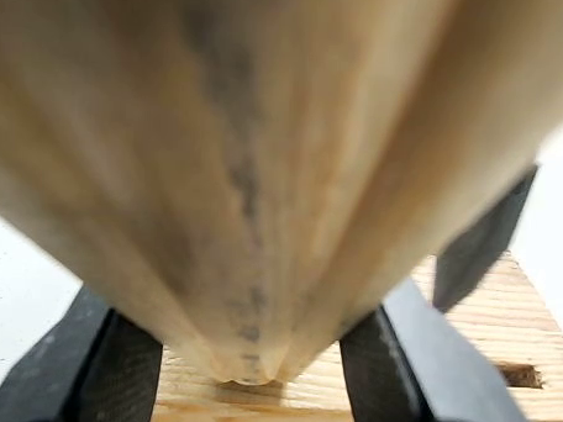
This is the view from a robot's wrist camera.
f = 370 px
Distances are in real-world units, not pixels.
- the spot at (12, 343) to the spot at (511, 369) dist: 223 mm.
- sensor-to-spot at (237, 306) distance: 64 mm.
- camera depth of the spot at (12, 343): 171 mm.
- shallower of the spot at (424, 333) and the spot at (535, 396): The spot at (424, 333).
